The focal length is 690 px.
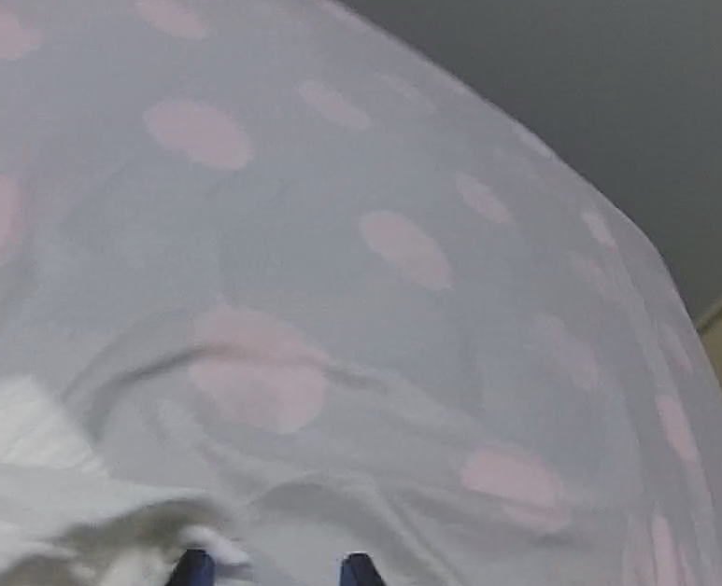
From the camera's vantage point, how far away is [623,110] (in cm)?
141.7

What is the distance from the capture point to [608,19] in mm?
1273

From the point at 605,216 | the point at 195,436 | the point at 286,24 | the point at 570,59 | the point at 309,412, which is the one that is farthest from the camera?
the point at 570,59

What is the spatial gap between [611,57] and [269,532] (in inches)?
53.43

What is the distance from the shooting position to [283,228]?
1.275 ft

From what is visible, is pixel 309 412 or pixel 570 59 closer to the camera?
pixel 309 412

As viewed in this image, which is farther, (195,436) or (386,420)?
(386,420)

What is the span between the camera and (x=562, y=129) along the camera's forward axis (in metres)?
1.429

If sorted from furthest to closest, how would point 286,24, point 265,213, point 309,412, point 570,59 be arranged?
point 570,59
point 286,24
point 265,213
point 309,412

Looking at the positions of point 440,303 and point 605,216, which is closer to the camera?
point 440,303

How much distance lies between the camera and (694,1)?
4.143ft

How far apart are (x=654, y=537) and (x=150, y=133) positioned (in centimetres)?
40.4

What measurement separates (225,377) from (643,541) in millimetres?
294

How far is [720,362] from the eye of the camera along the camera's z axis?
1.899 meters

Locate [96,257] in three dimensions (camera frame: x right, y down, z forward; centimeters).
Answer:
(-11.3, -1.8, 28.7)

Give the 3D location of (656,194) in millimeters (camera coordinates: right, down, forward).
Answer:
(720, -258, 1590)

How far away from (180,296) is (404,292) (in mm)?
159

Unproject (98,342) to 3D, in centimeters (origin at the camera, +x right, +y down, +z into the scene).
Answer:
(-10.1, 1.8, 25.5)

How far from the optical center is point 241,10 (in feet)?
2.047

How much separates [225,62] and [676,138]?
1.299 m

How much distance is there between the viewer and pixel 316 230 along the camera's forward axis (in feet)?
1.340

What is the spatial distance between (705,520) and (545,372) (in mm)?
196

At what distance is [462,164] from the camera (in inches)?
25.99
